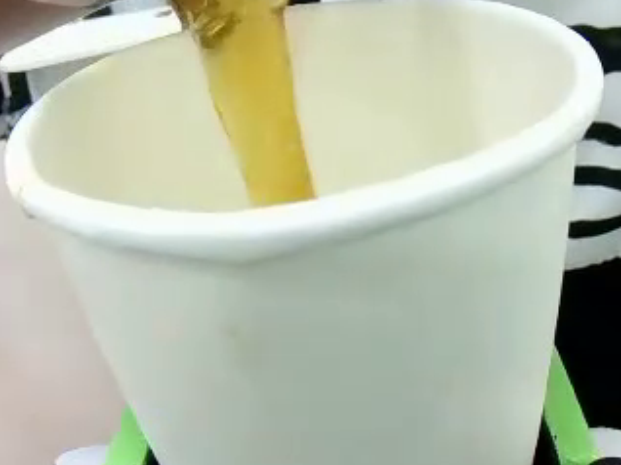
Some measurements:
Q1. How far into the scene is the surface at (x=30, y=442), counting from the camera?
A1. approx. 13.0 in

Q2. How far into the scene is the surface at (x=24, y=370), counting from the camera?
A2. approx. 15.2 in

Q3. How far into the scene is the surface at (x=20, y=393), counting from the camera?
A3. approx. 14.4 in

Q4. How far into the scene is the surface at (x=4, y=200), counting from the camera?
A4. approx. 25.4 in

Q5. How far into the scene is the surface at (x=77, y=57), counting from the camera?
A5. approx. 58.2 in

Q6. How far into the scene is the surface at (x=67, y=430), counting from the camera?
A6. approx. 13.2 in

